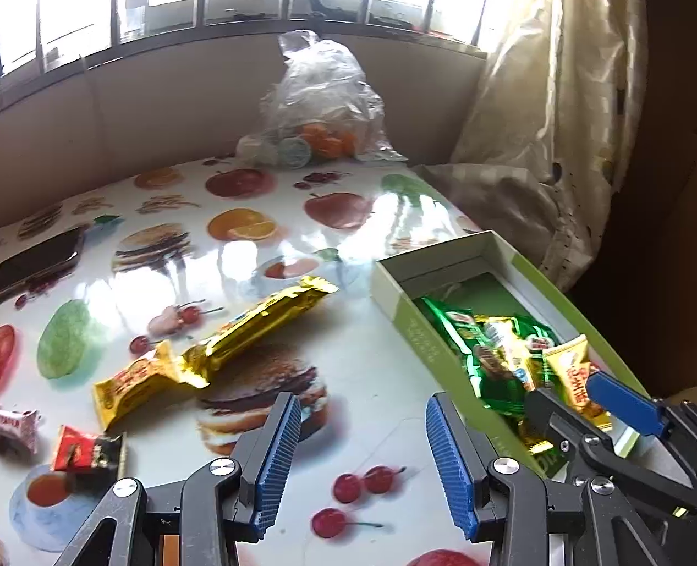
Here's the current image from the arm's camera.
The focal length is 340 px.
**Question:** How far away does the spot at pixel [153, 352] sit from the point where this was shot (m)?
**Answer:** 0.21 m

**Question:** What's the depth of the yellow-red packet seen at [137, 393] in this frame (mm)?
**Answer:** 189 mm

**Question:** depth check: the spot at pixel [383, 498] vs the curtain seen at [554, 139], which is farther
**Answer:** the curtain seen at [554, 139]

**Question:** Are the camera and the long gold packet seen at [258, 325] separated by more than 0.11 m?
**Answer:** yes

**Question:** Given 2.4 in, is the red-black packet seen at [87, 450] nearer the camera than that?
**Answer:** no

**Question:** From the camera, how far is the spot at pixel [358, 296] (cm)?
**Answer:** 29 cm

